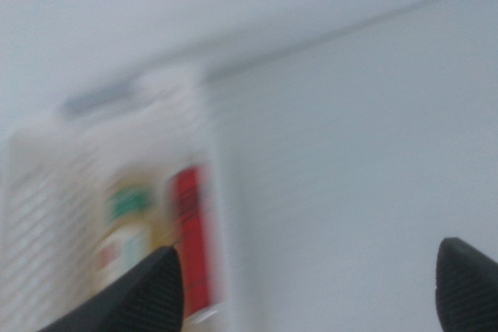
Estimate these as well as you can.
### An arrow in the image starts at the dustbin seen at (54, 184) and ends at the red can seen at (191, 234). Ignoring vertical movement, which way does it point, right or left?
right

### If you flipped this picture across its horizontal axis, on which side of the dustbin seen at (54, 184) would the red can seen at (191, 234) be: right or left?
right

